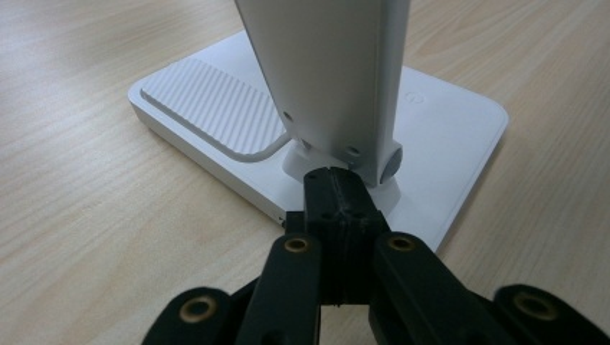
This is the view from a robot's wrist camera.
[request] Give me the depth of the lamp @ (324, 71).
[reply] 6.3 cm
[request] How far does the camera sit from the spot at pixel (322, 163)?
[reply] 9.9 cm
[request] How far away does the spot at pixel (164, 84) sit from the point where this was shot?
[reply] 16.4 cm
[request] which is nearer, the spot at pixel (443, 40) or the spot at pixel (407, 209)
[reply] the spot at pixel (407, 209)
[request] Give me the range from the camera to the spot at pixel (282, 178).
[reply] 12.8 cm
